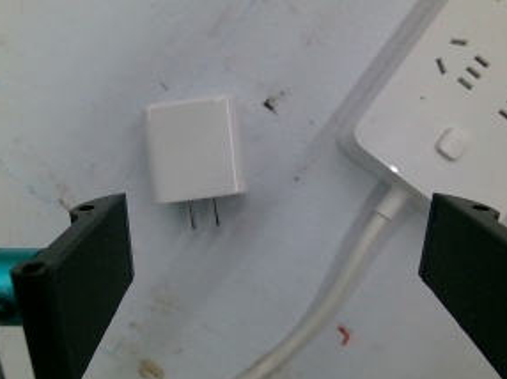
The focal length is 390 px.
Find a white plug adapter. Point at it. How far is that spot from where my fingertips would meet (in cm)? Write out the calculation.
Where the fingertips would meet: at (277, 234), depth ≈ 11.2 cm
White plug adapter: at (194, 149), depth ≈ 19.1 cm
Forward = object depth - fingertip depth = 19.1 - 11.2 = 7.9 cm
Right of the fingertips ≈ -3.4 cm
Down from the fingertips ≈ -3.8 cm
Distance = √(forward² + right² + down²) = √(7.9² + (-3.4)² + (-3.8)²) = 9.4 cm
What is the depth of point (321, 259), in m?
0.214
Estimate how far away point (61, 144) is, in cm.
21.1
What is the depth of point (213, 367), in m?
0.218
